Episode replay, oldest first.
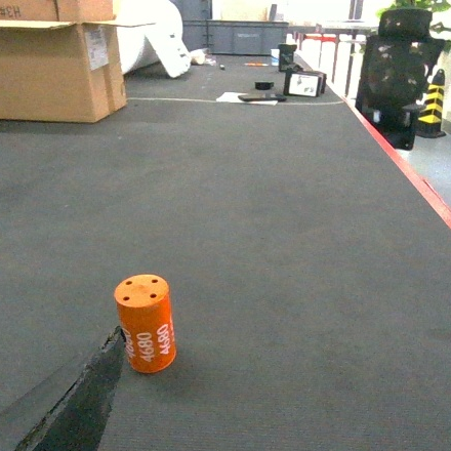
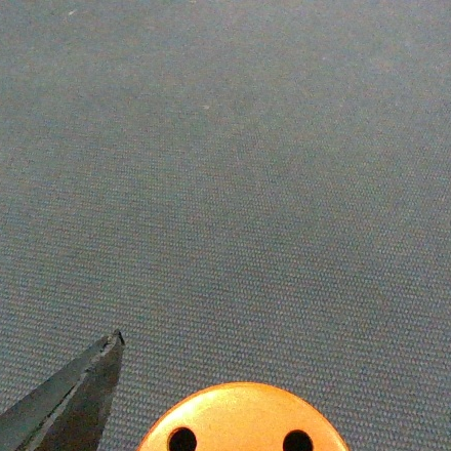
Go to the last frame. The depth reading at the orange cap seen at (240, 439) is 7.8 centimetres.
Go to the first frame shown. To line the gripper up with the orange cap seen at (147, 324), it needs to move 8.9 centimetres to the left.
